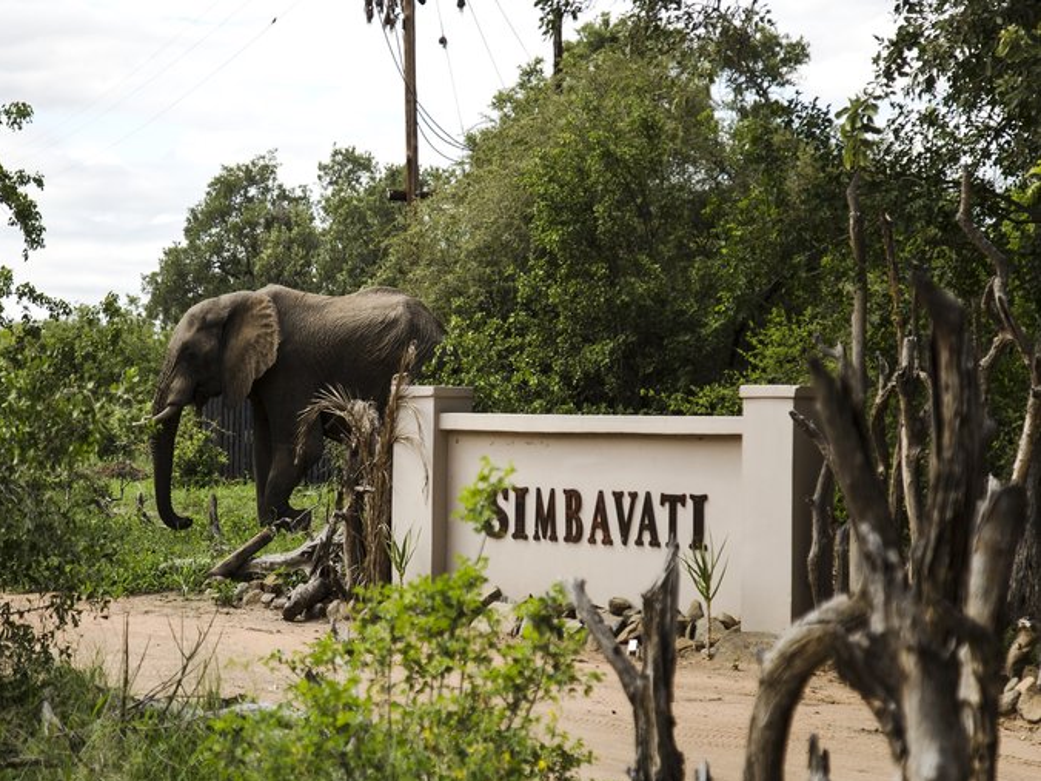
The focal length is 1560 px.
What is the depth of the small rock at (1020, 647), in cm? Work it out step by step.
Endpoints: (1029, 618), (1010, 677)
Physical size ~ 33.2 cm
Size in pixels = sqrt((1029 - 1010)**2 + (677 - 618)**2) = 62 px
Distance = focal length * physical size / size in pixels = 1560 * 33.2 / 62 = 835.4 cm
